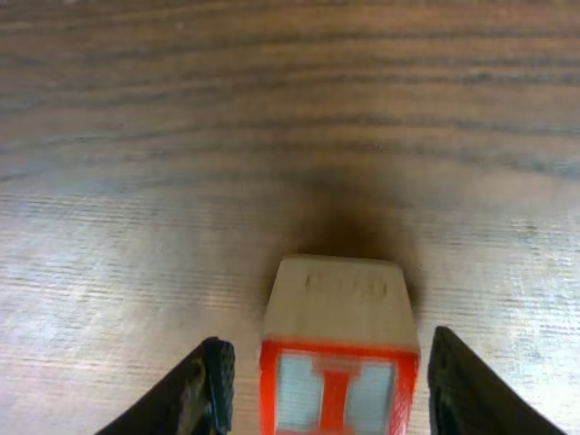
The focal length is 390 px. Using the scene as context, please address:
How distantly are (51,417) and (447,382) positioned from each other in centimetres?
13.0

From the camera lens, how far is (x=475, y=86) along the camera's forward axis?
0.08 metres

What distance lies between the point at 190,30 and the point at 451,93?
56 millimetres

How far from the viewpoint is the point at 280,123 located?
0.09 metres

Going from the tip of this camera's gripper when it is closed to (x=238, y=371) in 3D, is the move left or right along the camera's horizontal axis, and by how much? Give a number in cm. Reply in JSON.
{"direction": "left", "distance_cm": 2.1}

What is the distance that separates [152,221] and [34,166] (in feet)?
0.10

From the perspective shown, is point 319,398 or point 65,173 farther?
point 65,173

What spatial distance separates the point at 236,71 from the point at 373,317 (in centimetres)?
5.8

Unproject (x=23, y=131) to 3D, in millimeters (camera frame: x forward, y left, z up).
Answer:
(96, 62, 20)

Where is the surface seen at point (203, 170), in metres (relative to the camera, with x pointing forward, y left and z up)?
(0.094, 0.020, 0.011)

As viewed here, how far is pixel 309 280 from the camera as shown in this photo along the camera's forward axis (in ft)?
0.29

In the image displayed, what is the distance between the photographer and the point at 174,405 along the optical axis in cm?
7.1

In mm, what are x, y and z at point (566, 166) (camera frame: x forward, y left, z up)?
(81, -60, 11)

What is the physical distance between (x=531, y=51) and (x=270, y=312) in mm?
73

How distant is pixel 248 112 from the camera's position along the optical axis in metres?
0.09

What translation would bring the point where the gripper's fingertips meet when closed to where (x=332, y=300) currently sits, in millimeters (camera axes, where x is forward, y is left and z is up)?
(-13, -3, 17)

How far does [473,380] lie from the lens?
71 mm

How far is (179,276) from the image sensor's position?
0.11 meters

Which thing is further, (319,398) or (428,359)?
(428,359)

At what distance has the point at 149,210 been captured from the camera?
100mm

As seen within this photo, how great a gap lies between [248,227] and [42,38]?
60 millimetres

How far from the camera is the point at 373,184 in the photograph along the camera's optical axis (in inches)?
3.50

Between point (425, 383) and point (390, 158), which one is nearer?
point (390, 158)

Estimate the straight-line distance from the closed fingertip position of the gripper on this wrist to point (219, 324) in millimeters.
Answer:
30

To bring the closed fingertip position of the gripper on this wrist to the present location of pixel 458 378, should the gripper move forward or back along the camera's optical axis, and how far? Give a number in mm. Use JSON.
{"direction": "back", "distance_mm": 19}
